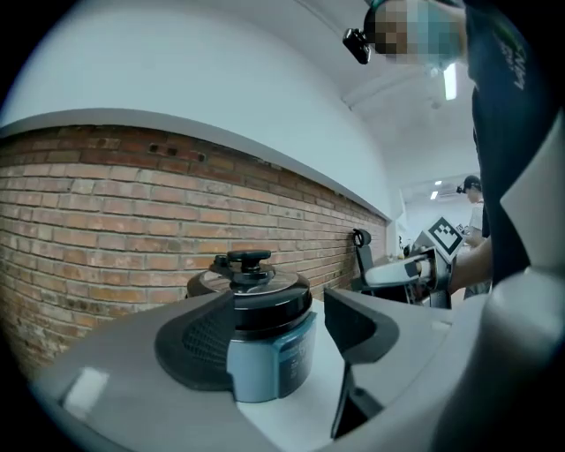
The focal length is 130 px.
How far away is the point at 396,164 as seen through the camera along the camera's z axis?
7.149 ft

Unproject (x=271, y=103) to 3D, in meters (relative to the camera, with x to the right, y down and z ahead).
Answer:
(-0.054, -0.590, 0.516)

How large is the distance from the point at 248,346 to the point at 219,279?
0.131 m

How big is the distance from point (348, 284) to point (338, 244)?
1.443 ft

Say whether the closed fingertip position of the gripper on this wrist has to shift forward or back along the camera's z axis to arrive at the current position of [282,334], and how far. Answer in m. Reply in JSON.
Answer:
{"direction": "forward", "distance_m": 0.043}

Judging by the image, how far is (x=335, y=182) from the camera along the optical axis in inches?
31.89

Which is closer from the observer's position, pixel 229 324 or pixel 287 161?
pixel 229 324

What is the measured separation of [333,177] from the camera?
778mm

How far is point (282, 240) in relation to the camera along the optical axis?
675 millimetres

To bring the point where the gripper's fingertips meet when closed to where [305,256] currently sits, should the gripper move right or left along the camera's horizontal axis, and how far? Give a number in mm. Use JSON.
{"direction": "right", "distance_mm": 131}

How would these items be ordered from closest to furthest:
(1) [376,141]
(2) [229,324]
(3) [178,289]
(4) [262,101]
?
(2) [229,324] < (3) [178,289] < (4) [262,101] < (1) [376,141]

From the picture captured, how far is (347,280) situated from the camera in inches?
43.29

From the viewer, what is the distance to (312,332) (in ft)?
0.625

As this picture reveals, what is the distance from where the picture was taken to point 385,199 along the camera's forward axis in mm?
1848

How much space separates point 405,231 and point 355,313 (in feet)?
13.840

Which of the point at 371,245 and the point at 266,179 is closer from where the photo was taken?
the point at 266,179

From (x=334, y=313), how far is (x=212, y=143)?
668 mm

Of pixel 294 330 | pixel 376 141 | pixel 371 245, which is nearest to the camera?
pixel 294 330

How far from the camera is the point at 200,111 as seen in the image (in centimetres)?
32.8

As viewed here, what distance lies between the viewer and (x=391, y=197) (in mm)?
2294

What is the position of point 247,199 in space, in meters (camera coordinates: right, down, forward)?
(-0.154, -0.113, 0.573)

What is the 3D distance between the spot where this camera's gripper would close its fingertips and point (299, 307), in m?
0.111

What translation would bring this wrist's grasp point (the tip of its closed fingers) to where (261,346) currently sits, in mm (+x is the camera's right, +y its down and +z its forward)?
(-34, 103, 24)

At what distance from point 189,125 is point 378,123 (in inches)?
116.91

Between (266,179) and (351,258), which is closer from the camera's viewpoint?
(266,179)

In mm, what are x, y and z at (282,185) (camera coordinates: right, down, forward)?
(2, -210, 704)

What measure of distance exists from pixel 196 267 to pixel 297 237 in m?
0.519
